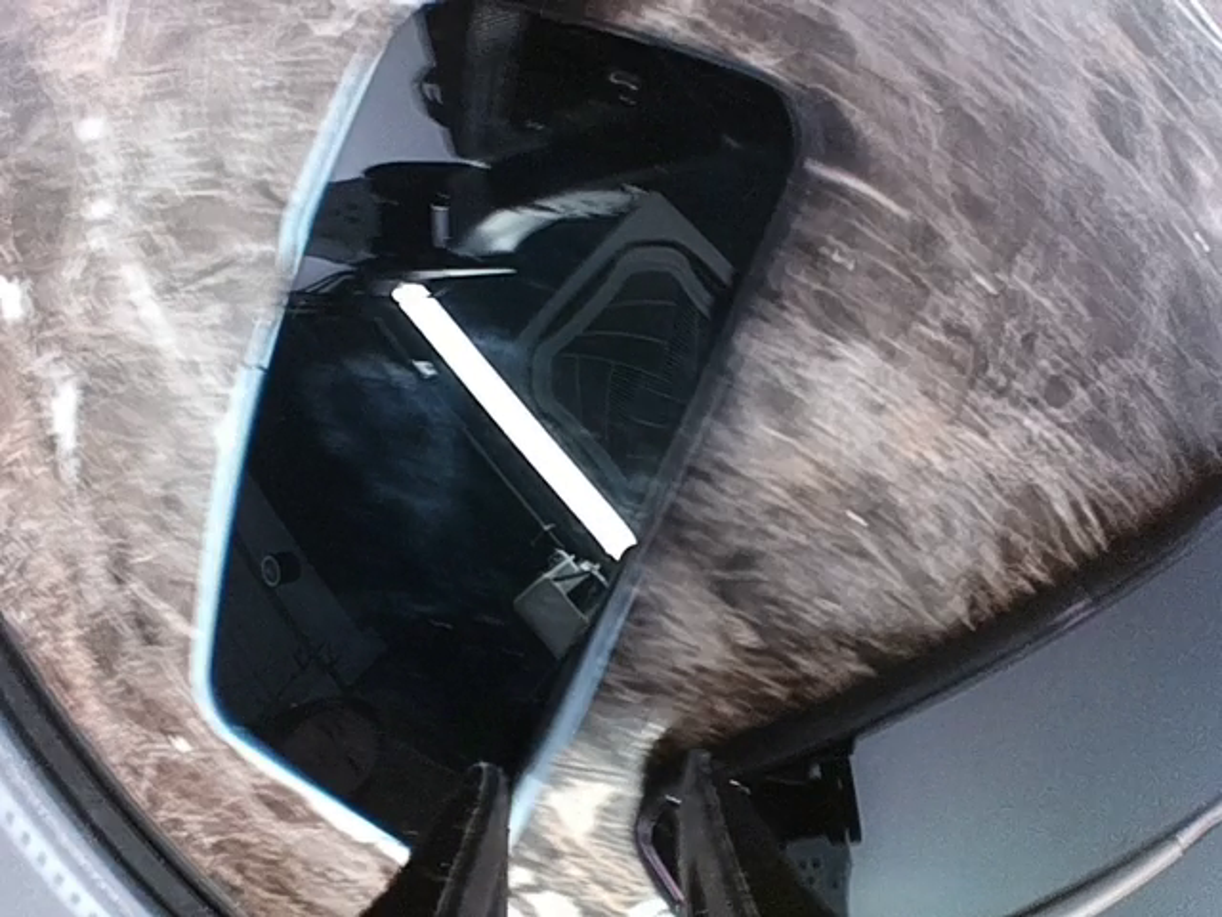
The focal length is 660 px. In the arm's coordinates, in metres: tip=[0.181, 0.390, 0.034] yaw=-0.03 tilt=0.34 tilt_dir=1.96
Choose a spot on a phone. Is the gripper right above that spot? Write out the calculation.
Phone: at (443, 491)
Spot straight below the gripper: (613, 722)
Error right in the picture: about -0.030 m
Error up in the picture: about 0.043 m
Picture right, in the arm's axes = (cos(yaw), sin(yaw)) = (cos(-0.03), sin(-0.03)) = (1.000, -0.030)
Picture up, in the arm's axes = (-sin(yaw), cos(yaw)) = (0.030, 1.000)
Move = error right * picture right + error up * picture up = -0.030 * (1.000, -0.030) + 0.043 * (0.030, 1.000) = (-0.029, 0.044) m
New position = tip + move = (0.181, 0.390) + (-0.029, 0.044) = (0.152, 0.434) m
Distance to move = sqrt((-0.029)^2 + 0.044^2) = 0.053 m
Lined up (within 0.02 m)? 0.053 >= 0.02, so no
